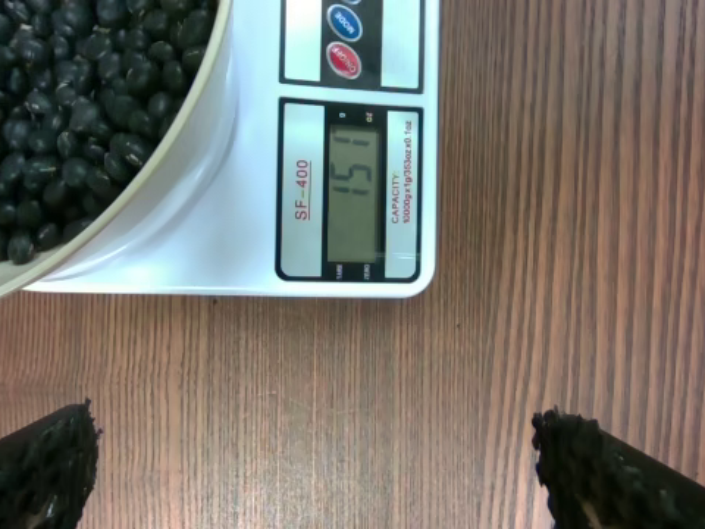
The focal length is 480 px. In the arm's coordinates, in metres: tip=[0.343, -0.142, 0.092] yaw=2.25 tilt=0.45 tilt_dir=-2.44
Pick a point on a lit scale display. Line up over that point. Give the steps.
Lit scale display: pixel (354, 184)
Going straight down, the gripper lands at: (329, 344)
Gap right in the picture ≈ 0.009 m
Gap up in the picture ≈ 0.064 m
Picture right, in the arm's axes = (cos(yaw), sin(yaw)) = (cos(2.25), sin(2.25)) = (-0.628, 0.778)
Picture up, in the arm's axes = (-sin(yaw), cos(yaw)) = (-0.778, -0.628)
Move = gap right · picture right + gap up · picture up = 0.009 · (-0.628, 0.778) + 0.064 · (-0.778, -0.628) = (-0.055, -0.033) m
Target = tip + move = (0.343, -0.142) + (-0.055, -0.033) = (0.288, -0.175) m
Length of the move = √((-0.055)² + (-0.033)²) = 0.064 m
Lined up before moving (within 0.02 m)? 0.064 ≥ 0.02, so no
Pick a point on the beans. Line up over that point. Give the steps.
Beans: pixel (5, 103)
Going straight down, the gripper lands at: (329, 344)
Gap right in the picture ≈ -0.098 m
Gap up in the picture ≈ 0.081 m
Picture right, in the arm's axes = (cos(yaw), sin(yaw)) = (cos(2.25), sin(2.25)) = (-0.628, 0.778)
Picture up, in the arm's axes = (-sin(yaw), cos(yaw)) = (-0.778, -0.628)
Move = gap right · picture right + gap up · picture up = -0.098 · (-0.628, 0.778) + 0.081 · (-0.778, -0.628) = (-0.001, -0.127) m
Target = tip + move = (0.343, -0.142) + (-0.001, -0.127) = (0.342, -0.269) m
Length of the move = √((-0.001)² + (-0.127)²) = 0.127 m
Lined up before moving (within 0.02 m)? 0.127 ≥ 0.02, so no
